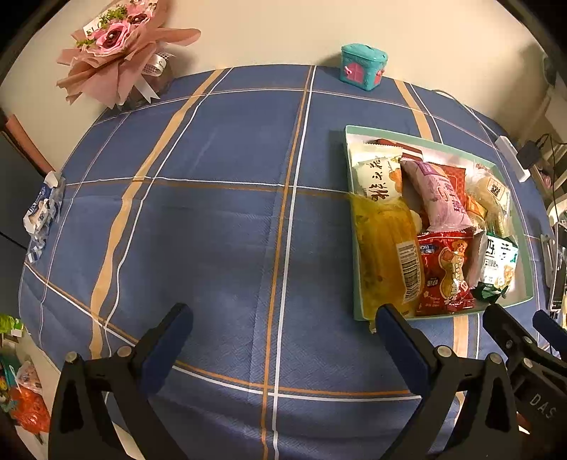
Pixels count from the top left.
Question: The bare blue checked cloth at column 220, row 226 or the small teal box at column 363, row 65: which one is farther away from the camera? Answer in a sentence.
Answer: The farther one is the small teal box.

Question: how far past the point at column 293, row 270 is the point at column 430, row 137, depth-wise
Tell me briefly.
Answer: Estimated 6.5 cm.

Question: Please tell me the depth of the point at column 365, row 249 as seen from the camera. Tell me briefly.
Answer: Maybe 16.5 cm.

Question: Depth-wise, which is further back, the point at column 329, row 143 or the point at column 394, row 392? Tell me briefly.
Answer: The point at column 329, row 143, by depth.

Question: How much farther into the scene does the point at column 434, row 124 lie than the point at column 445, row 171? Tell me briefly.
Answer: 6.5 cm behind.

